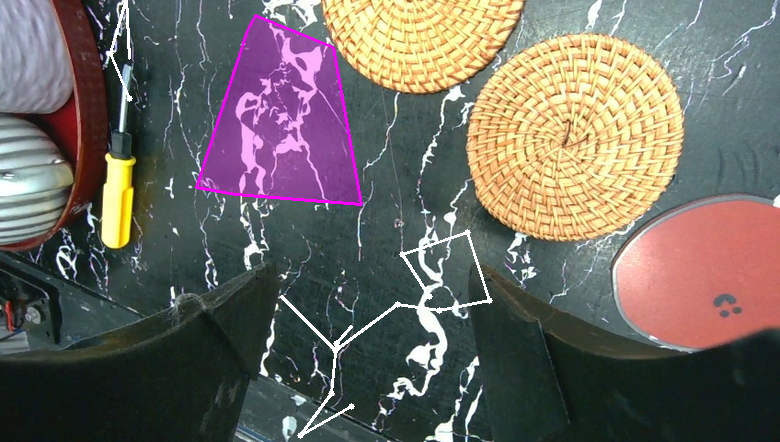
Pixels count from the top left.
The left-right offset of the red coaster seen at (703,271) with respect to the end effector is 0.161m to the right.
